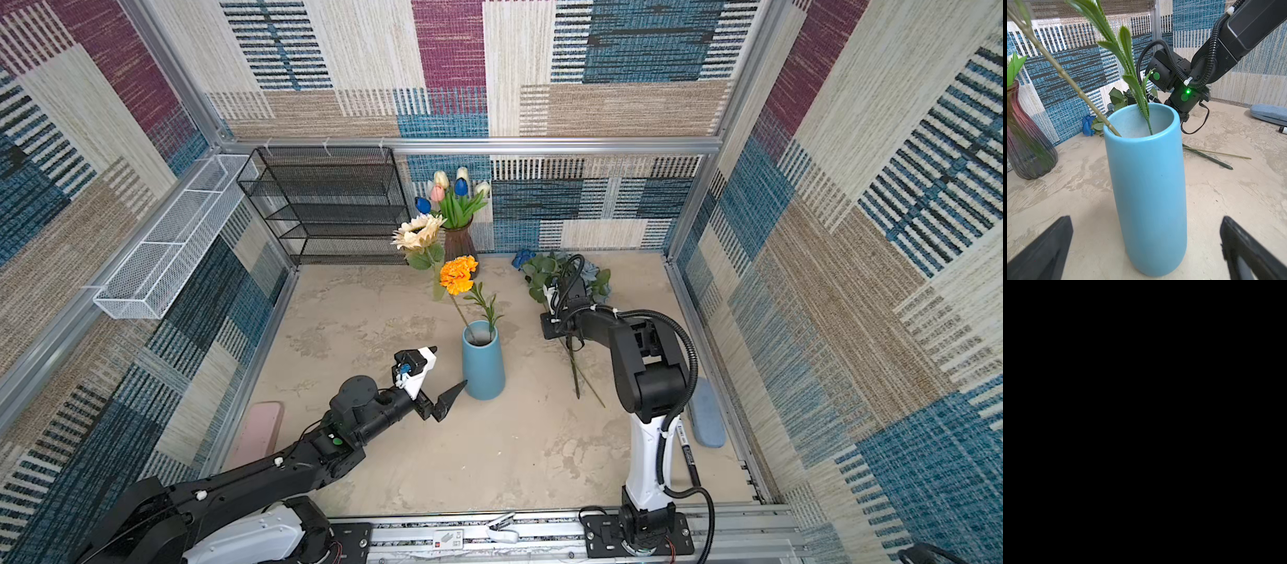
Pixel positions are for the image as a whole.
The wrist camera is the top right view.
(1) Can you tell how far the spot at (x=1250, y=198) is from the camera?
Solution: 30.9 centimeters
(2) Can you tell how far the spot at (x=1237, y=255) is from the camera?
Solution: 8.4 centimeters
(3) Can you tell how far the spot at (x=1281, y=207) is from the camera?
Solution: 29.0 centimeters
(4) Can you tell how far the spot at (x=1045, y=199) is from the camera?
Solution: 35.8 centimeters
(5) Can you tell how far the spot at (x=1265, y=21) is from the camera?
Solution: 21.4 centimeters
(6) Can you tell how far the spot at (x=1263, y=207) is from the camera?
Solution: 29.4 centimeters
